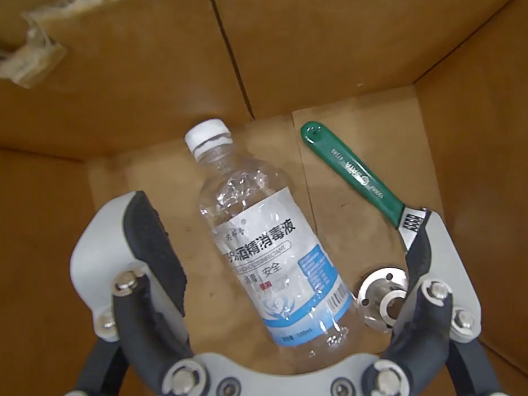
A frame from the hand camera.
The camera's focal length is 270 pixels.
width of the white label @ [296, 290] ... 5.6 centimeters
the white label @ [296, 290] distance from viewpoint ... 16.3 centimeters
